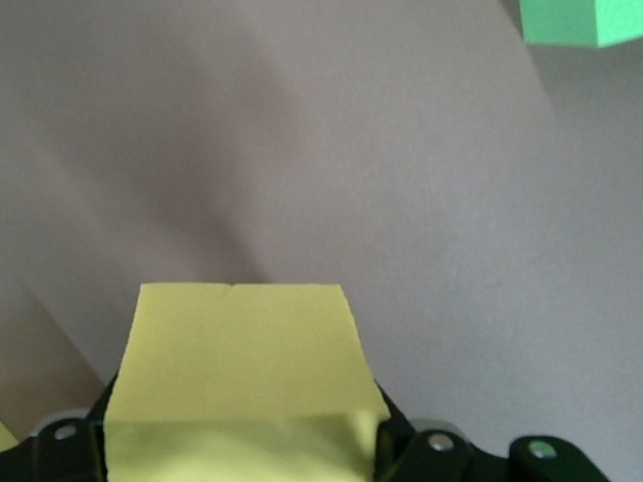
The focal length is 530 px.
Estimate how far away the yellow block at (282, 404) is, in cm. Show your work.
True size ≈ 6.2 cm
Edges: (109, 404), (384, 404)
Size in pixels = 384 - 109 = 275 px
Depth = focal length * true size / size in pixels = 530 * 6.2 / 275 = 11.9 cm
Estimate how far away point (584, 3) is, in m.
0.191
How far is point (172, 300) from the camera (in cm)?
15.1
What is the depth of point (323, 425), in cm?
11.3
